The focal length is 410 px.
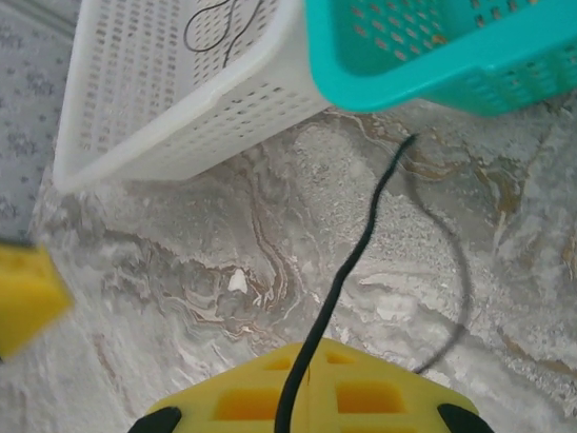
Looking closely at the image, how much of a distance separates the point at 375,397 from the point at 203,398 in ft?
0.10

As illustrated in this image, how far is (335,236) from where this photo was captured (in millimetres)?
269

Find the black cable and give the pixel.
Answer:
(365, 234)

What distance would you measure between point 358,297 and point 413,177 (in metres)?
0.08

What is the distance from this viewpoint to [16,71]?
717 mm

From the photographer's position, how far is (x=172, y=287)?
0.38m

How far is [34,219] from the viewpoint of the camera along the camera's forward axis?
666mm

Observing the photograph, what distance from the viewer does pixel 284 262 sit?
293 mm

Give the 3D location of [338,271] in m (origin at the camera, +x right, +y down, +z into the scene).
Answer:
(0.031, 0.034, 0.253)

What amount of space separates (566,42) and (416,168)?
136 mm

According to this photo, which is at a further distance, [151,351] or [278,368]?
[151,351]

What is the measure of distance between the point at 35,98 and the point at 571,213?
83.0 centimetres

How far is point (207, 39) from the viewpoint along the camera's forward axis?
0.42 metres

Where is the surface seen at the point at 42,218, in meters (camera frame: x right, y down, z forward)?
(-0.378, 0.003, 0.643)

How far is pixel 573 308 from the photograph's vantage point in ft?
0.57

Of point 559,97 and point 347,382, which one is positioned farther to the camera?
point 559,97

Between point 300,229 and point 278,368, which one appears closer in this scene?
point 278,368

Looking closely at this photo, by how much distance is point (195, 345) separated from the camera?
0.34 meters
